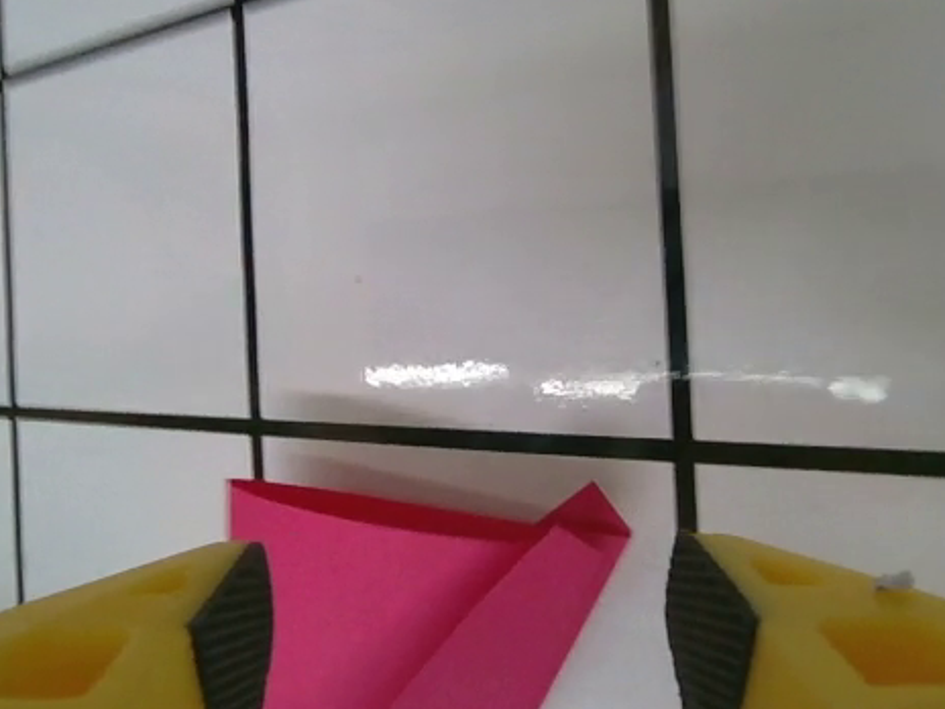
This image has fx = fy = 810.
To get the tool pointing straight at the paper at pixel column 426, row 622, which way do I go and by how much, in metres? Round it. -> left: 0.01 m, down: 0.05 m
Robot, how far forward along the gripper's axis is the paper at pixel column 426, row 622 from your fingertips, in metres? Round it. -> 0.04 m
